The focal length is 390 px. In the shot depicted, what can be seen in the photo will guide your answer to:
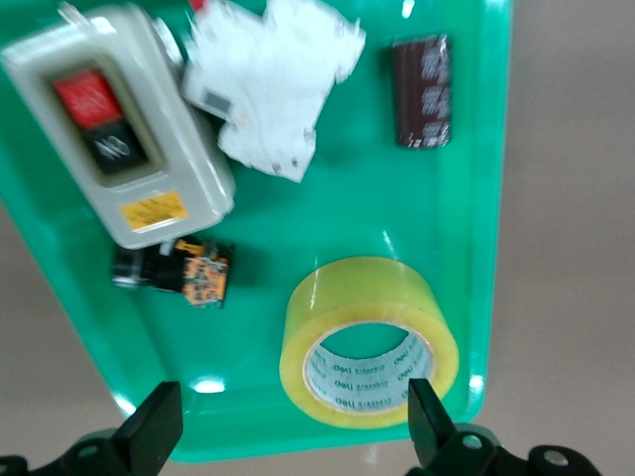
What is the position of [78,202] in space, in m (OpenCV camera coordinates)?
(-0.141, -0.023, 0.222)

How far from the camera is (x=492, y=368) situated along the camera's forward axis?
0.311 metres

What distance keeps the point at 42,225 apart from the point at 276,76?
15.2 cm

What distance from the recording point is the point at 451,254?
248mm

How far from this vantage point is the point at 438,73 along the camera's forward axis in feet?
0.593

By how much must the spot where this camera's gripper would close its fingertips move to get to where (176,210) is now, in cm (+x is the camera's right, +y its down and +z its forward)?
(-5.9, -7.7, 2.0)

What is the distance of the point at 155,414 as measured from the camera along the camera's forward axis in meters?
0.127

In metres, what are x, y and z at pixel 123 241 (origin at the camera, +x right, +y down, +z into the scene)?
(-0.098, 0.000, 0.191)

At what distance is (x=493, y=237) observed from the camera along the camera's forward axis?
8.67 inches

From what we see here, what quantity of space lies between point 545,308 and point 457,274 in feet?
0.295

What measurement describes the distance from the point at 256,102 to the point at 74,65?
0.073 metres

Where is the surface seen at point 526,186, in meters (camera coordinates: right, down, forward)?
(0.128, -0.035, 0.238)

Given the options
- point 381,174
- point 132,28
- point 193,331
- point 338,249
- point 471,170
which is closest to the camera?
point 132,28

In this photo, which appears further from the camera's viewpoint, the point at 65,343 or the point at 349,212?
the point at 65,343

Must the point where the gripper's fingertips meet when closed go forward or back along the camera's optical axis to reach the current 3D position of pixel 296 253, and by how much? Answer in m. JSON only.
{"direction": "forward", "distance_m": 0.089}

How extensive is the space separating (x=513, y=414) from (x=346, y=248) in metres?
0.230

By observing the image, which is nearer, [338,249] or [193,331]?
[338,249]

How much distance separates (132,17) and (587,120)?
24.0 centimetres

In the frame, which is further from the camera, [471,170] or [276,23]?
[471,170]

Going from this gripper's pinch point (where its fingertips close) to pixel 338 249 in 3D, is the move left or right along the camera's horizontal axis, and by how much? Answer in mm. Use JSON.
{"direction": "right", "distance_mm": 22}

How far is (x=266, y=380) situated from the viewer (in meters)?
0.306

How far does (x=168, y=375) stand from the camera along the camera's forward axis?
0.984ft

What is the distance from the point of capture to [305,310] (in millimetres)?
230

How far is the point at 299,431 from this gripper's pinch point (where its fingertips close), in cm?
16.3

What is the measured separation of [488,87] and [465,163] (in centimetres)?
4.0

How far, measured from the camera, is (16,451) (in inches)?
13.41

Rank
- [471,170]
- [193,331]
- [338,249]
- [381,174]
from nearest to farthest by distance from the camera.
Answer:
[471,170] → [381,174] → [338,249] → [193,331]
